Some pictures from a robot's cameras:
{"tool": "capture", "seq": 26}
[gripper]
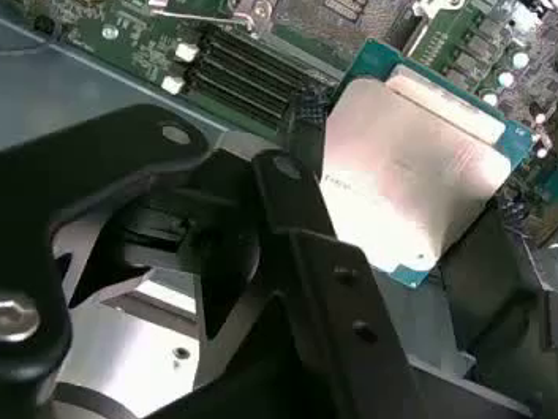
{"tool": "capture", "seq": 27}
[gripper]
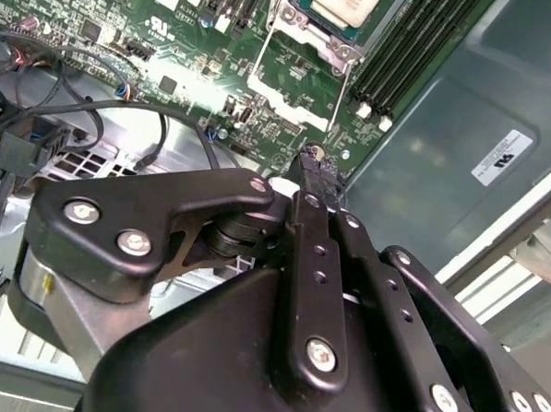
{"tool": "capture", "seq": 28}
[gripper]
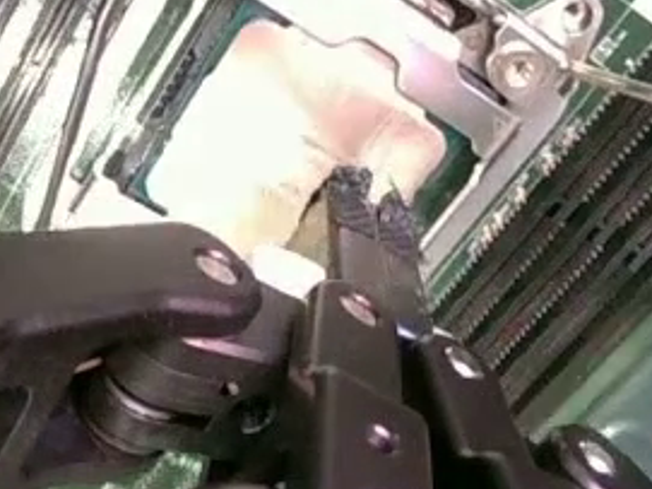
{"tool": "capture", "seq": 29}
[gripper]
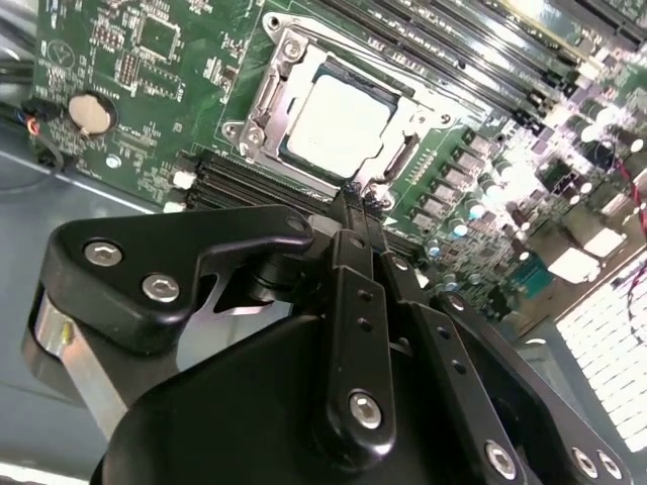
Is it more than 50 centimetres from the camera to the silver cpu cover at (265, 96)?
No
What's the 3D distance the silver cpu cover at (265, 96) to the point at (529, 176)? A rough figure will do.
15 centimetres
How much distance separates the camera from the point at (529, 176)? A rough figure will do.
22 centimetres
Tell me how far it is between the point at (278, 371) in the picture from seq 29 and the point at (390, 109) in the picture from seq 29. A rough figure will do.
15 centimetres
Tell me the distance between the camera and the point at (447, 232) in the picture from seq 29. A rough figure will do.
24 centimetres
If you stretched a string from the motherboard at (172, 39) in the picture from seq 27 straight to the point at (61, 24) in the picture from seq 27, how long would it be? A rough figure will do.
7 centimetres
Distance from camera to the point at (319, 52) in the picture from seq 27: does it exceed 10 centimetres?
Yes
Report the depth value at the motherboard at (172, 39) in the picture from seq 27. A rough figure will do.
25 centimetres
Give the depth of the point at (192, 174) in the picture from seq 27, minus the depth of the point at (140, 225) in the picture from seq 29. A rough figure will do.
2 centimetres
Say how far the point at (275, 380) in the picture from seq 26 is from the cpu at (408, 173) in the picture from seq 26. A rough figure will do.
8 centimetres
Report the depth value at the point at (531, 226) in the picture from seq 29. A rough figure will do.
24 centimetres
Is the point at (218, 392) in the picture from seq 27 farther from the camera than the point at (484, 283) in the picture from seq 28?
No
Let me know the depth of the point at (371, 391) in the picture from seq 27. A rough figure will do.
7 centimetres
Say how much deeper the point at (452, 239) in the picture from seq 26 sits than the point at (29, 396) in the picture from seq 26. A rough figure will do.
8 centimetres
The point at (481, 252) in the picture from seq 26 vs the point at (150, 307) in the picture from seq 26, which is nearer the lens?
The point at (481, 252) in the picture from seq 26
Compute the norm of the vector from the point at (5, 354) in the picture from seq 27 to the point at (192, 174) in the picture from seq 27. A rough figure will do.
18 centimetres
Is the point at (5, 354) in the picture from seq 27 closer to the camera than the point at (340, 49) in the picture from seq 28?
No
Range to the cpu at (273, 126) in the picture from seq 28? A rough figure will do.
17 centimetres
